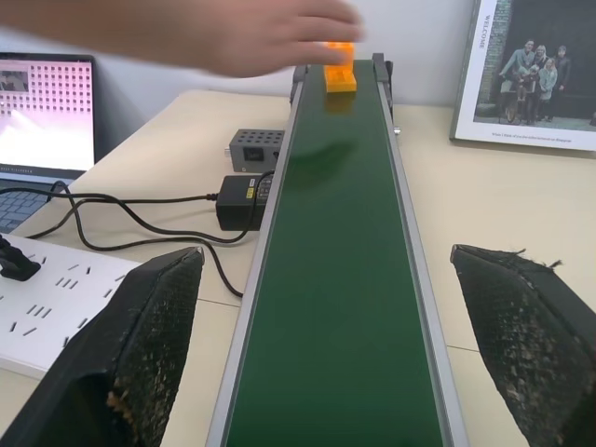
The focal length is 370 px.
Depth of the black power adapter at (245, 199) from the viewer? 34.0 cm.
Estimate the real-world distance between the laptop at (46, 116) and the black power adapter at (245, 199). 62.7 cm.
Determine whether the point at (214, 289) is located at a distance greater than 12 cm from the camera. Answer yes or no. Yes.
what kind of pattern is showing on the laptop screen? rows of small pink marks
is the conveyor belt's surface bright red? no, the belt's surface is dark green.
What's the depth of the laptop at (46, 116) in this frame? 72.5 cm.
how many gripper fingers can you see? there are two gripper fingers, one on each side.
